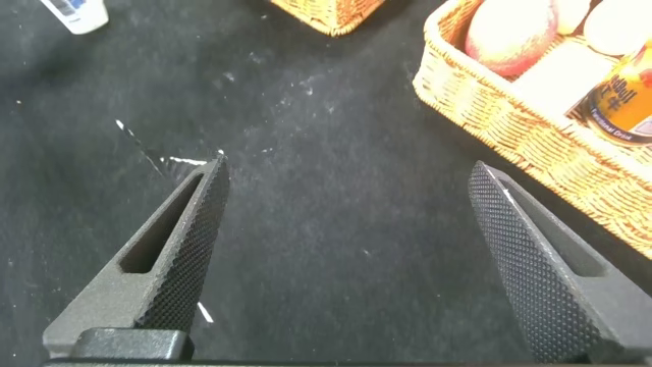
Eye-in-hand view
Input: checking depth order, the spot at pixel <628, 72> or the spot at pixel <68, 211> nearer the camera?
Output: the spot at pixel <628, 72>
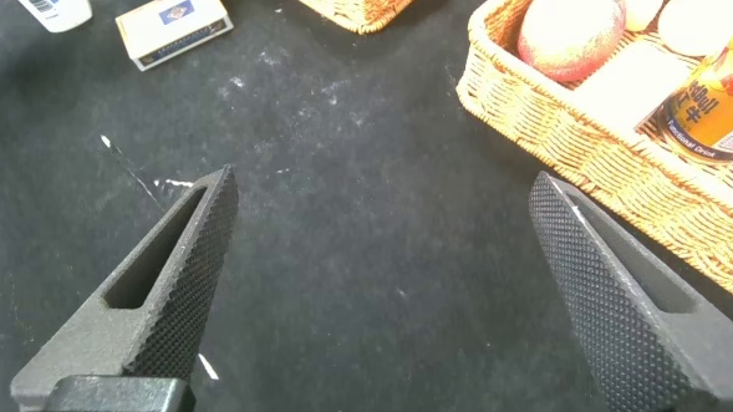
Input: checking depth order, the spot at pixel <158, 359> or the spot at pixel <434, 96> nearer the camera?
Output: the spot at pixel <158, 359>
